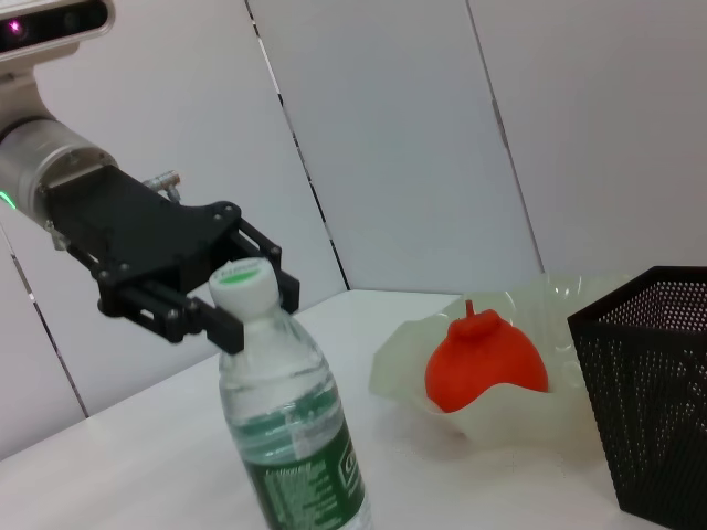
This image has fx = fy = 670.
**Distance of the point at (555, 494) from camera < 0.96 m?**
yep

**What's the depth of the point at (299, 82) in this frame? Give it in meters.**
Somewhere near 0.920 m.

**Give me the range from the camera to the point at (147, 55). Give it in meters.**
Around 0.879 m.

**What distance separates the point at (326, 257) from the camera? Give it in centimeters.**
Its depth is about 102.3 cm.

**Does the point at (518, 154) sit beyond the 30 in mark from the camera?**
nope

